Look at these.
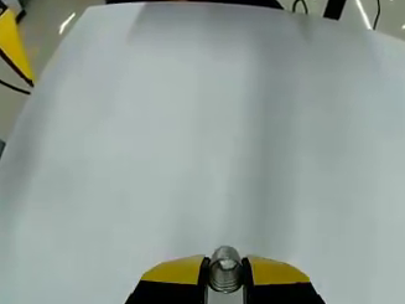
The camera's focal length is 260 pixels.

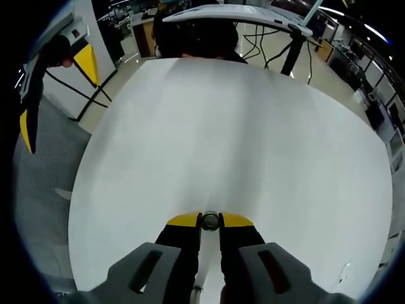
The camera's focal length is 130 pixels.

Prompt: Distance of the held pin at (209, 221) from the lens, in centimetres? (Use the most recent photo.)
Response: 10.8

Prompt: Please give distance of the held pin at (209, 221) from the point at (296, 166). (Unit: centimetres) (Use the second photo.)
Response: 15.0

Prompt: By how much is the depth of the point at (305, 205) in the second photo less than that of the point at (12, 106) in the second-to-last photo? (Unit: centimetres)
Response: 116.0

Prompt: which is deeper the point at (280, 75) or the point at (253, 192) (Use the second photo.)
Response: point at (280, 75)

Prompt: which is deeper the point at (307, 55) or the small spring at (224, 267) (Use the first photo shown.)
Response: point at (307, 55)

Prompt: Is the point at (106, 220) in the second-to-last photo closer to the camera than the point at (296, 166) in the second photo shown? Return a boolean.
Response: False

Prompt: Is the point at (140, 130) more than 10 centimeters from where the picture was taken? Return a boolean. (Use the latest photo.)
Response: True

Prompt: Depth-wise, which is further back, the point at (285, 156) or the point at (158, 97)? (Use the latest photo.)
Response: point at (158, 97)

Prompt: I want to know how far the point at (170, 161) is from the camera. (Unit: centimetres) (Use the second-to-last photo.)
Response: 23.1

